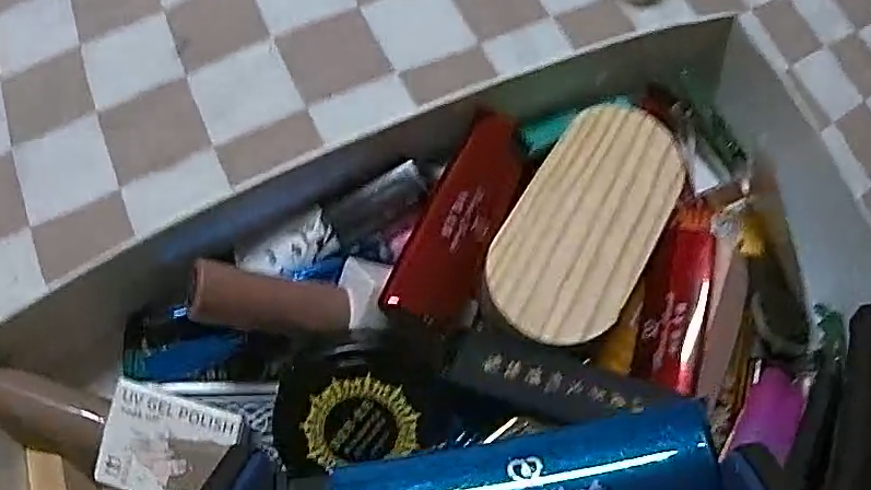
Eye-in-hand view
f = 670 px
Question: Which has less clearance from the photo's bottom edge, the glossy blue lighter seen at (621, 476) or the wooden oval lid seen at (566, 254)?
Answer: The glossy blue lighter.

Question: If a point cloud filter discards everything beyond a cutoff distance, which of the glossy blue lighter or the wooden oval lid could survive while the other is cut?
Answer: The glossy blue lighter.

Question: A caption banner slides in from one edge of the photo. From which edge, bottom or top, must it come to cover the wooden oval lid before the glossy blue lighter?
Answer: Top.

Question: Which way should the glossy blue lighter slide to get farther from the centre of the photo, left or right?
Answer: Right.

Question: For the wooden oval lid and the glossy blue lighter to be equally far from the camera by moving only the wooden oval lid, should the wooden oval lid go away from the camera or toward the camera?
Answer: Toward the camera.

